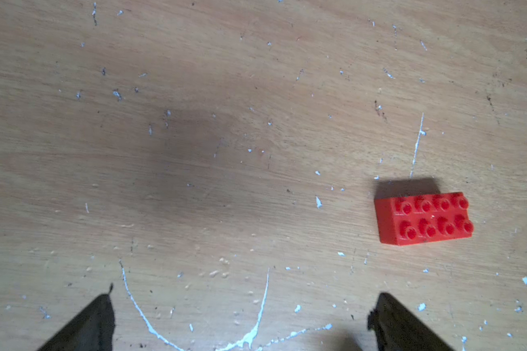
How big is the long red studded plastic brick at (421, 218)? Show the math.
Actual size ≈ 6.8 cm
Edge pixels: (378, 224), (467, 213)
Apparent size = √((467 − 378)² + (224 − 213)²) = 90 px
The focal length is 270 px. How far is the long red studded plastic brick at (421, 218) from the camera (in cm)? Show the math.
Distance = focal length × actual size ÷ apparent size = 270 × 6.8 ÷ 90 = 20.4 cm
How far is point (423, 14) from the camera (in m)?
0.262
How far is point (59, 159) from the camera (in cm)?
18.0
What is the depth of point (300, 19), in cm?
23.5
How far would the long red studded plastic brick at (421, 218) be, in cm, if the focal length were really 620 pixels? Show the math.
Distance = focal length × actual size ÷ apparent size = 620 × 6.8 ÷ 90 = 46.8 cm
